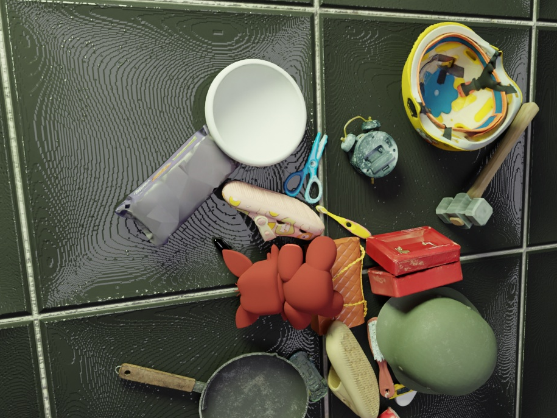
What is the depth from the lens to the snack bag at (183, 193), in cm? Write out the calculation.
Opposite edges: (217, 145), (138, 227)
Physical span parallel to the image plane ≈ 19.1 cm
Apparent span = sqrt((217 - 138)^2 + (227 - 145)^2) = 114 px
Focal length ≈ 560 px
Depth = focal length * physical span / apparent span = 560 * 19.1 / 114 = 93.8 cm
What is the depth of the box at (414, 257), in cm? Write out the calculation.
Opposite edges: (368, 273), (462, 273)
Physical span parallel to the image plane ≈ 18.6 cm
Apparent span = 462 - 368 = 94 px
Depth = focal length * physical span / apparent span = 560 * 18.6 / 94 = 110.8 cm
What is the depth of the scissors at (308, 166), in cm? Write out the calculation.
Opposite edges: (319, 131), (294, 197)
Physical span parallel to the image plane ≈ 13.1 cm
Apparent span = sqrt((319 - 294)^2 + (197 - 131)^2) = 71 px
Depth = focal length * physical span / apparent span = 560 * 13.1 / 71 = 103.3 cm
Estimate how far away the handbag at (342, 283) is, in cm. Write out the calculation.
Opposite edges: (351, 236), (324, 335)
Physical span parallel to the image plane ≈ 19.8 cm
Apparent span = sqrt((351 - 324)^2 + (335 - 236)^2) = 103 px
Depth = focal length * physical span / apparent span = 560 * 19.8 / 103 = 107.7 cm
